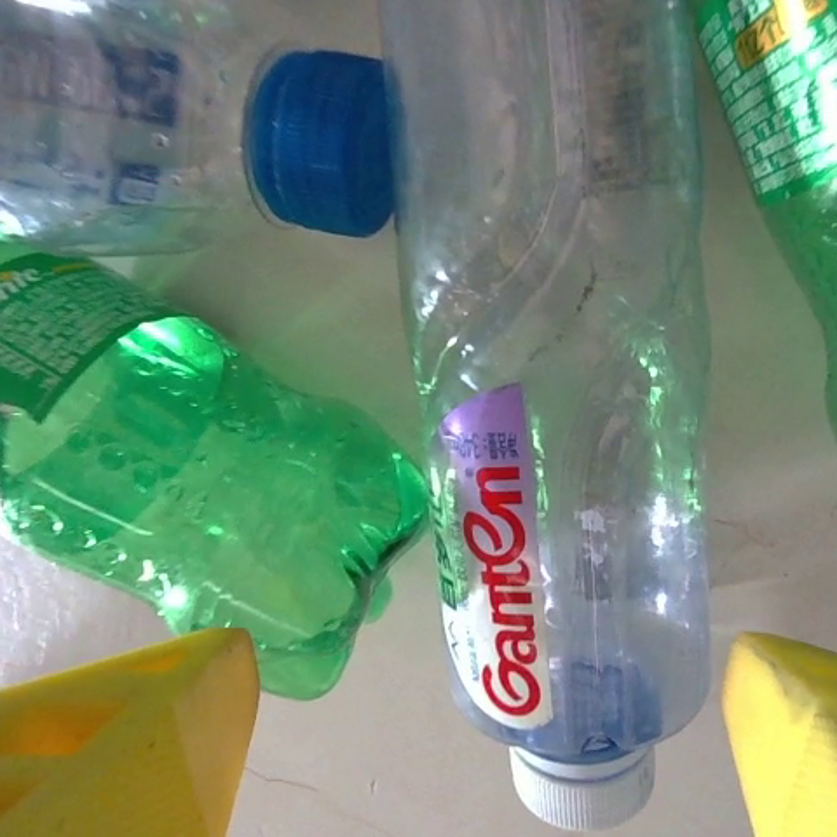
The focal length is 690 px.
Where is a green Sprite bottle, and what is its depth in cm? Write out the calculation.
Position in the image: (173, 473)
Opposite edges: (72, 568), (209, 327)
Size in the image = sqrt((209 - 72)**2 + (568 - 327)**2) = 277 px
Physical size ~ 5.7 cm
Depth = focal length * physical size / size in the image = 690 * 5.7 / 277 = 14.2 cm
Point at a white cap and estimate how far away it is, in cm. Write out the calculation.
Position in the image: (581, 794)
Opposite edges: (515, 789), (653, 789)
Size in the image = 653 - 515 = 138 px
Physical size ~ 2.9 cm
Depth = focal length * physical size / size in the image = 690 * 2.9 / 138 = 14.5 cm
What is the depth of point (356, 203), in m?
0.124
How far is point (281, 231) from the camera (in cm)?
16.6
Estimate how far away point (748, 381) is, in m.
0.150
